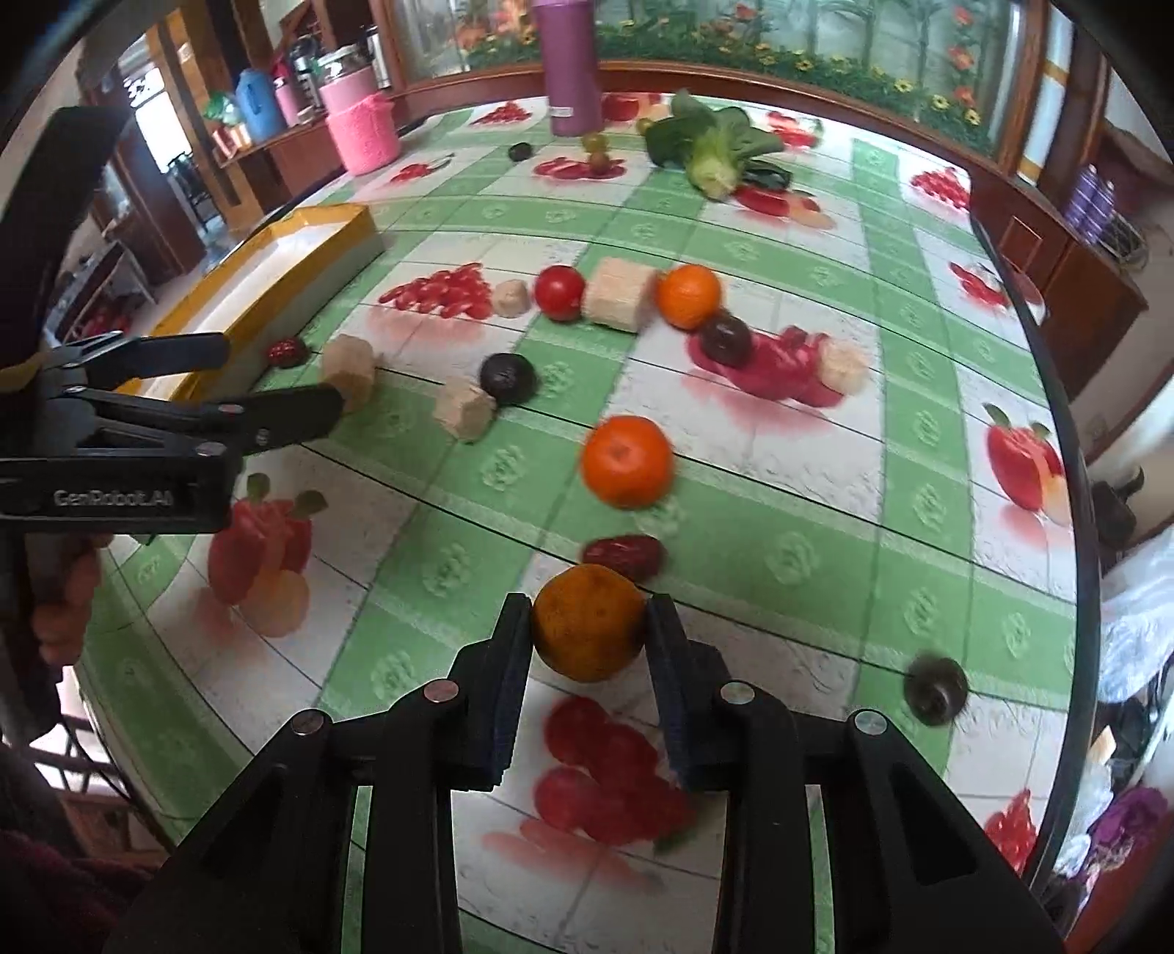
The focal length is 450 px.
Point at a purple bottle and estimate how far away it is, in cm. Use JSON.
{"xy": [569, 100], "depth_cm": 35.5}
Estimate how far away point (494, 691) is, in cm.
7.5
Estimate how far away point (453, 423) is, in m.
0.185
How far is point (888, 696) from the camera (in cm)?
13.1
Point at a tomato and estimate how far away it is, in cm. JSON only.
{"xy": [560, 286], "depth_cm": 21.1}
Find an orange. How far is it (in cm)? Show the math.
Pixel: (625, 461)
Endpoints: (580, 462), (673, 462)
Apparent size = 673 - 580 = 93 px
Actual size ≈ 3.4 cm
Distance from the camera = focal length × actual size / apparent size = 450 × 3.4 / 93 = 16.5 cm
